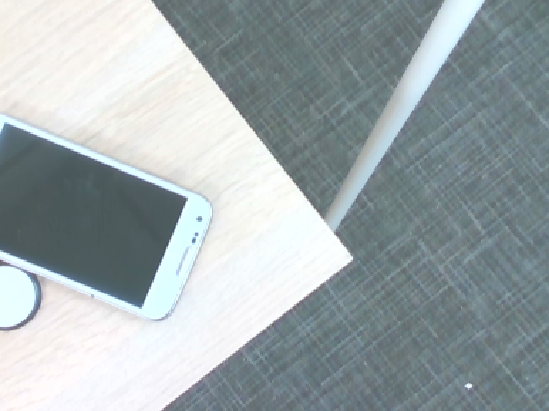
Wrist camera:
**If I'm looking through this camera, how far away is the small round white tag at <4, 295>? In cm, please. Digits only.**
42.8

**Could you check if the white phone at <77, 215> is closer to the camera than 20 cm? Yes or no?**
no

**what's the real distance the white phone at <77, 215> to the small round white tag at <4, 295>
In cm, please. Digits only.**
5.4

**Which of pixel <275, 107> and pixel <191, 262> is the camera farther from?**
pixel <275, 107>

